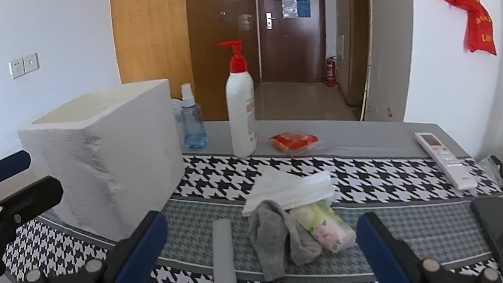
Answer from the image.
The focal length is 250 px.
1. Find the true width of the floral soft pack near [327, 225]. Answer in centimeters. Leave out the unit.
3.6
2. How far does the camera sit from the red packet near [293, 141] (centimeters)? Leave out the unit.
43.4
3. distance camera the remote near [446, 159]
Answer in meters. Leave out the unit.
0.348
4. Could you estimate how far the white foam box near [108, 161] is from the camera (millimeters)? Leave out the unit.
213
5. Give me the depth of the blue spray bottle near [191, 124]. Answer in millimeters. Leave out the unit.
456
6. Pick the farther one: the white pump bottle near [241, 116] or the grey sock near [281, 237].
white pump bottle
